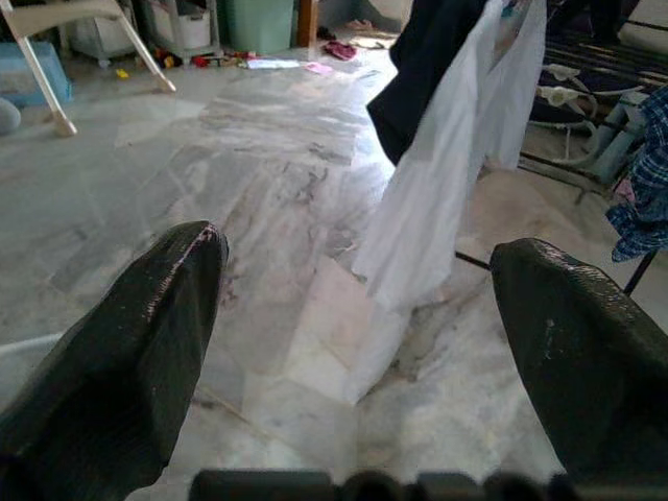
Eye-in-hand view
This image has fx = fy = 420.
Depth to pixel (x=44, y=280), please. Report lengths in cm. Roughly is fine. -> I'd say 102 centimetres.
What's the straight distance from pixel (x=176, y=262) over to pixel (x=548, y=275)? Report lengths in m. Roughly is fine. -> Roughly 0.07 metres.
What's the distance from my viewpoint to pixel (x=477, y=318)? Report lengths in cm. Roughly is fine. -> Maybe 109 centimetres.
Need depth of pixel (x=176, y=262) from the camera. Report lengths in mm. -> The depth is 74 millimetres.
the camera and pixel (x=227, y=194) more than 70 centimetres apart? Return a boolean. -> True
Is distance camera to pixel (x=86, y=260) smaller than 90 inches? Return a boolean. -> True
